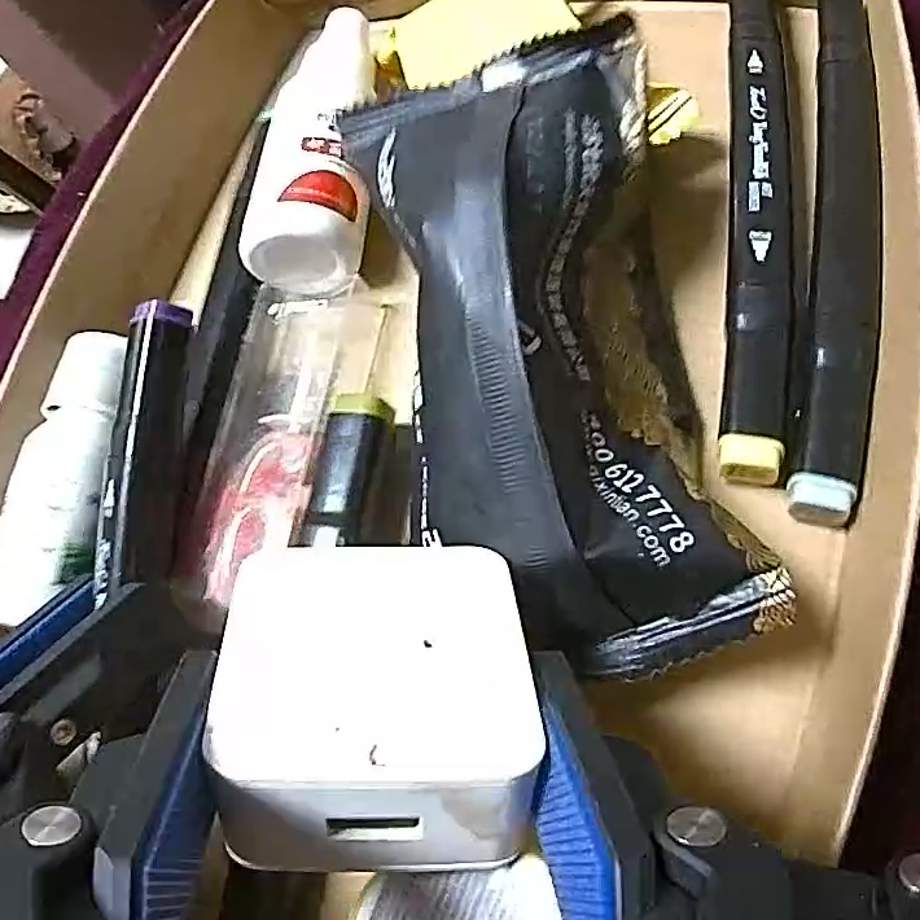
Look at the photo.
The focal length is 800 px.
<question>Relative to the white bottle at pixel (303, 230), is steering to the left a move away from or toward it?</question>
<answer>toward</answer>
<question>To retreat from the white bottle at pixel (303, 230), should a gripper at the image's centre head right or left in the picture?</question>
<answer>right</answer>
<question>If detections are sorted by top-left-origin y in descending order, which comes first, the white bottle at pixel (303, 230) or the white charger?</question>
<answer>the white charger</answer>
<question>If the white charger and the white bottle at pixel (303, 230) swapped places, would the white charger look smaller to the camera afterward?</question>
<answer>yes</answer>
